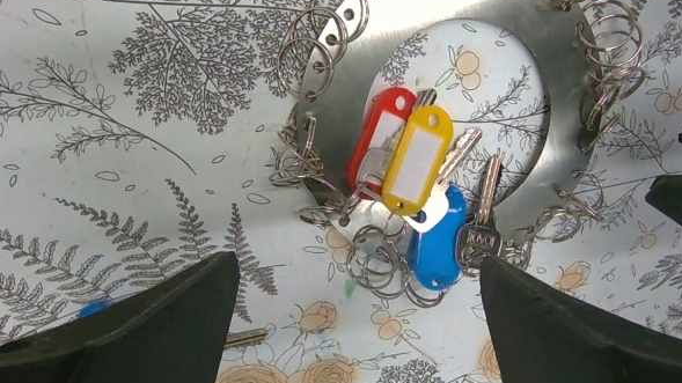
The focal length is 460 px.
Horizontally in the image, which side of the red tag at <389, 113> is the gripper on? Left.
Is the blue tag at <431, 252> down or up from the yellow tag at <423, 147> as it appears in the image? Down.
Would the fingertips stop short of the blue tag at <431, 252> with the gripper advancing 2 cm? Yep.
